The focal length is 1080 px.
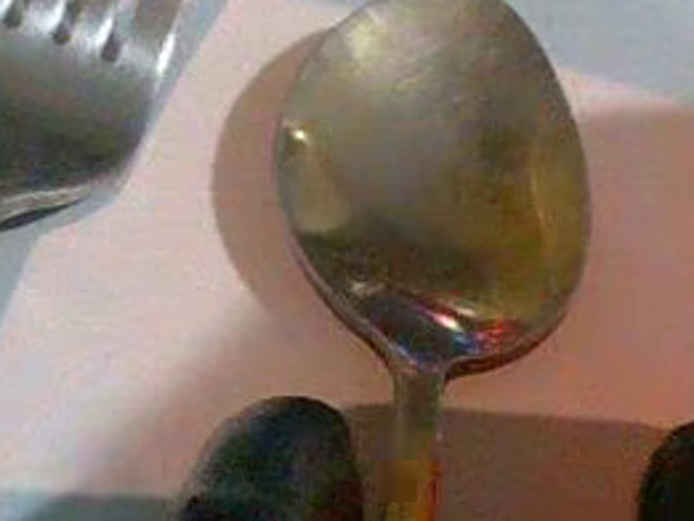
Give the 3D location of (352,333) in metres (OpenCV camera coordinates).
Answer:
(0.001, 0.008, 0.113)

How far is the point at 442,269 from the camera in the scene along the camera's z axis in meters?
0.12

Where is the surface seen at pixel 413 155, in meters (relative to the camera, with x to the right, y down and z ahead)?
(0.008, -0.012, 0.125)

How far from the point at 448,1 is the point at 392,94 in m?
0.02

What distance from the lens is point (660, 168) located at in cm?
14.7

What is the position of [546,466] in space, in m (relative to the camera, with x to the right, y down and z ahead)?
(0.021, 0.021, 0.108)

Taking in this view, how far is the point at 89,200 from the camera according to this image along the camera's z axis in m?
0.11

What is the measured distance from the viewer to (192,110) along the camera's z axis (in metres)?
0.12

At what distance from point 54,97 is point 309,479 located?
5.3 centimetres

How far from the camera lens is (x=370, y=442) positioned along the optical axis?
0.342 feet

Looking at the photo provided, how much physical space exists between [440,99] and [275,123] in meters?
0.02

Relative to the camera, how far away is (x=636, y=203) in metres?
0.14

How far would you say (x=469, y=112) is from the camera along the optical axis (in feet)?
0.44

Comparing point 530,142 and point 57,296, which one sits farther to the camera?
point 530,142

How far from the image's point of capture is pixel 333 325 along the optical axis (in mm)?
113

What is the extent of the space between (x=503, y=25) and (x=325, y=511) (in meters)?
0.08

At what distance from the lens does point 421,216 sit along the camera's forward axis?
0.391ft

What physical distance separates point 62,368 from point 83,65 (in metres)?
0.04

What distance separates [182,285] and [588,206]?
0.05m

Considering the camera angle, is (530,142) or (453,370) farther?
(530,142)
